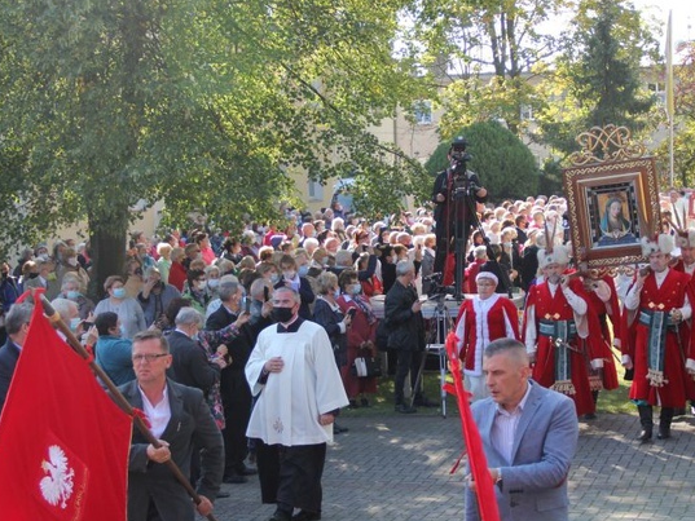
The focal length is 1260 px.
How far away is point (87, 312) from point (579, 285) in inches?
210

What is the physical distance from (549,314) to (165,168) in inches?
186

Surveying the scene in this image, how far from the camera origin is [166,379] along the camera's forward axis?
23.8 ft

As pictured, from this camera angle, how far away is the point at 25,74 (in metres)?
15.7

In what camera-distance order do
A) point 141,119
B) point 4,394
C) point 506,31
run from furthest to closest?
point 506,31 > point 141,119 > point 4,394

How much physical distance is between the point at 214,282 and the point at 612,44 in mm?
28854

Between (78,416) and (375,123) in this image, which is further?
(375,123)

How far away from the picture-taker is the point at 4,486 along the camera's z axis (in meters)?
5.89

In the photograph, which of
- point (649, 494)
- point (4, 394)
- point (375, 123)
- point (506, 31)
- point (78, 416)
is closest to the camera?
point (78, 416)

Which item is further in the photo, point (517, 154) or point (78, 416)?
point (517, 154)

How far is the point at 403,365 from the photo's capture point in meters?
15.8

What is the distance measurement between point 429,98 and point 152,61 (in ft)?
27.7

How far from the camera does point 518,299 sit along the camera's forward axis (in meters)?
18.1

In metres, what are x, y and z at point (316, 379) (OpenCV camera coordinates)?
(-0.26, 0.98, 10.41)

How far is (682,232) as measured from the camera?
50.5 feet

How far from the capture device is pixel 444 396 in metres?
15.7

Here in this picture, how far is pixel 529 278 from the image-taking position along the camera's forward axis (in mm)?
21901

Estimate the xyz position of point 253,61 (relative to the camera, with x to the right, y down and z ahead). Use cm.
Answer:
(-115, -242, 1542)

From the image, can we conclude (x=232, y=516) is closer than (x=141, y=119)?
Yes

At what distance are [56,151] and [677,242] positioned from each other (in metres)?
7.50

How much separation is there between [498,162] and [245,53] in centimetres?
2219

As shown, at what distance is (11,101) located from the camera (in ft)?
50.4

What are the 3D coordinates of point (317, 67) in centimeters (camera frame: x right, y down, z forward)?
(-43, -281, 1850)
